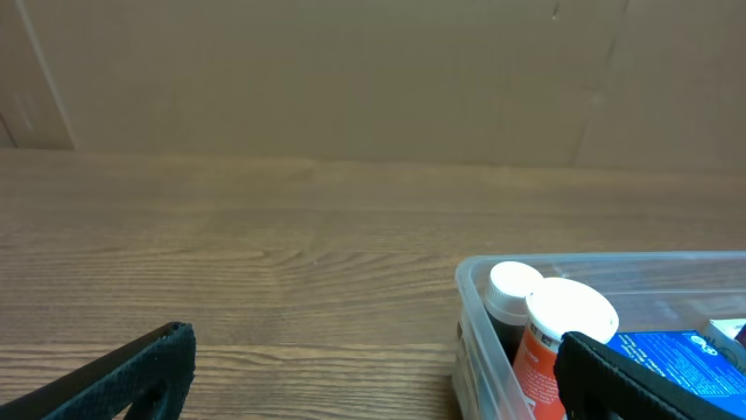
**is the gripper right of the bottles located at (x=569, y=315)**
no

**How far past the fingertips, in the pointing direction, is the bottles located at (x=569, y=315)? Report lengths in cm. Just the number.**
4.4

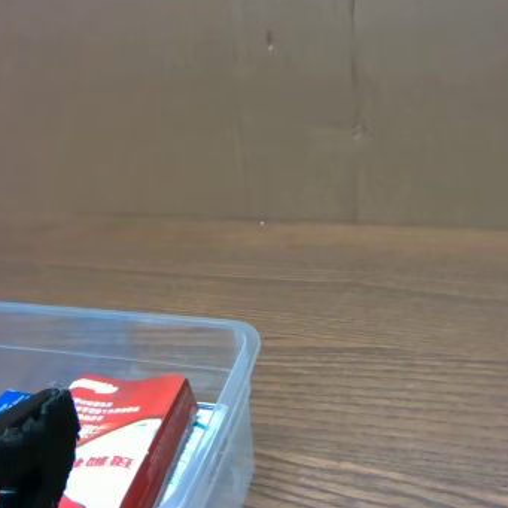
**is the gripper right of the red box located at (x=133, y=419)**
yes

**How far past the fingertips, in the pointing direction, is the red box located at (x=133, y=419)? Report lengths in cm. Just the number.**
11.6

